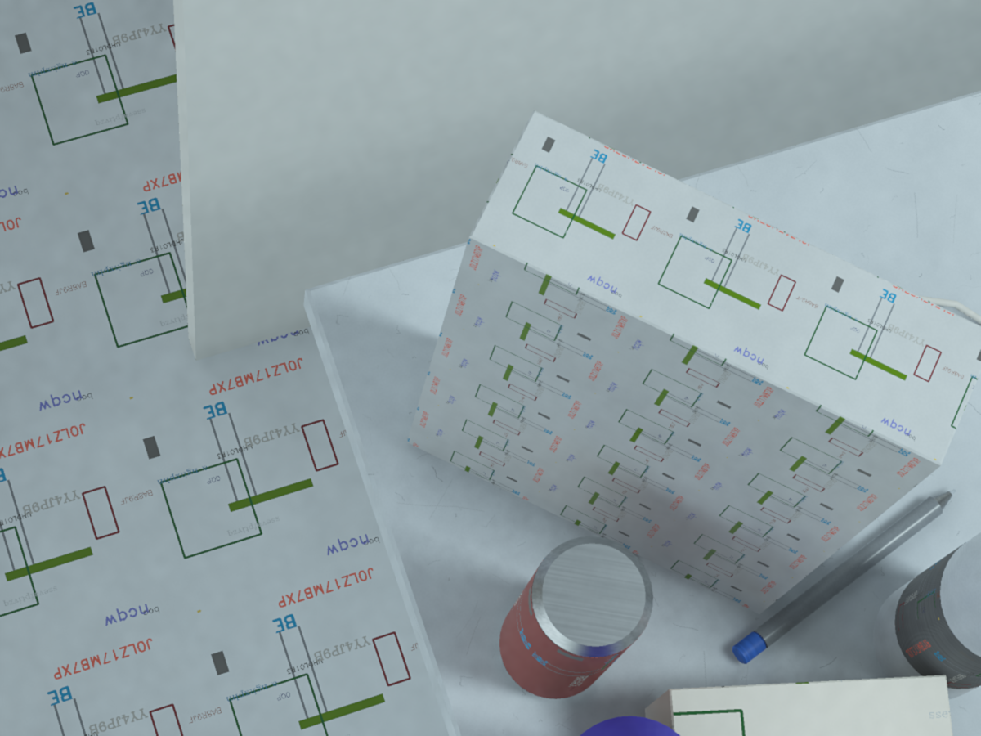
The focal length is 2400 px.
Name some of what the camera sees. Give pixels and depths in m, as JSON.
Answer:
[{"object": "can", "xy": [575, 617], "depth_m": 1.029}, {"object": "pen", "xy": [840, 577], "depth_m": 1.175}]

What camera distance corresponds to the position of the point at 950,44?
177.8cm

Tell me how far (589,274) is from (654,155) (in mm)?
920

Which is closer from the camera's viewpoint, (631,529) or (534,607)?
(534,607)

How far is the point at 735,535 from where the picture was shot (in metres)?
1.074

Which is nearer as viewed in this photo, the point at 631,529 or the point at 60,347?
the point at 631,529

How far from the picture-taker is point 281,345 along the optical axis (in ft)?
6.268

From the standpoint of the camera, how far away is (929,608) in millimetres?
1086

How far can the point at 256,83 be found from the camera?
139.2 cm

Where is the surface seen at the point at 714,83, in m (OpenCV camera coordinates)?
(0.157, -0.199, 1.677)

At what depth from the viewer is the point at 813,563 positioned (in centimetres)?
105.9

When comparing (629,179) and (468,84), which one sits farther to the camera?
(468,84)

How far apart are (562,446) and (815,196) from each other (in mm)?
250

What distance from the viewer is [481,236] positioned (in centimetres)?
88.4

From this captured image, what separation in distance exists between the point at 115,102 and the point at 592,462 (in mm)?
982

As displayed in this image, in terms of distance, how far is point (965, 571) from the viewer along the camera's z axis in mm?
1042

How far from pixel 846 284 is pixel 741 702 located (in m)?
0.273

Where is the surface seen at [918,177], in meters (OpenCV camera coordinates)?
(0.223, -0.099, 1.249)
